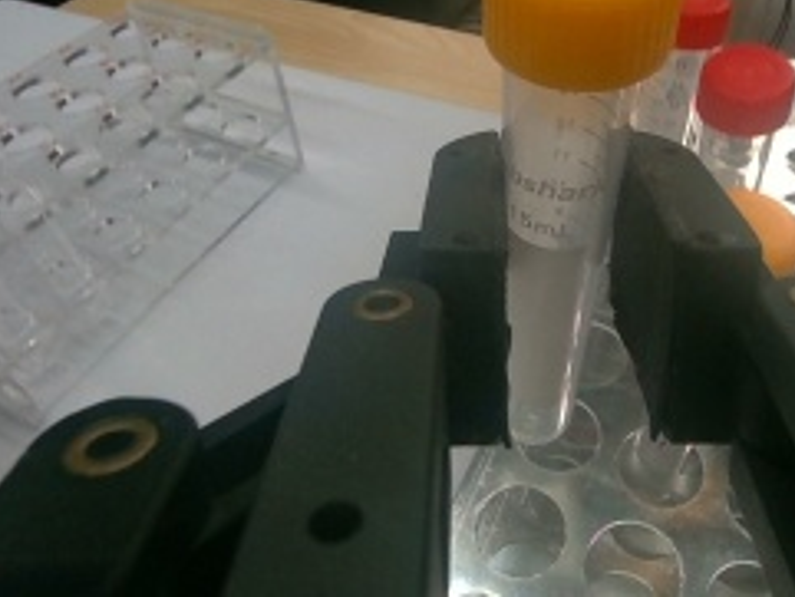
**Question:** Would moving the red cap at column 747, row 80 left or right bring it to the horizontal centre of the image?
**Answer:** left

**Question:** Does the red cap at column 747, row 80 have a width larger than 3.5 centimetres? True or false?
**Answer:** False

